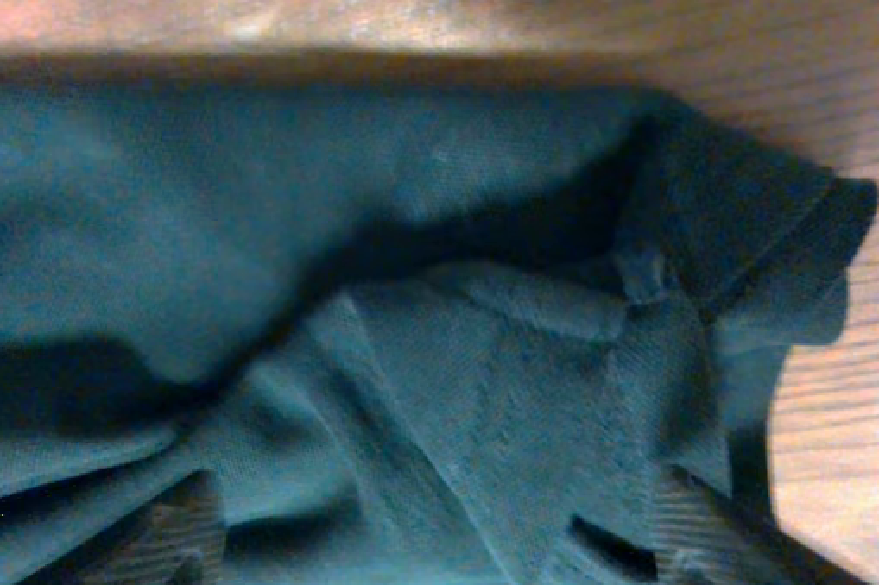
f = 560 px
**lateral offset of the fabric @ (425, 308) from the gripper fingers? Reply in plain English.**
My estimate is 2 millimeters left.

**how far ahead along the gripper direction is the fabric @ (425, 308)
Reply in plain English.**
41 millimeters more.

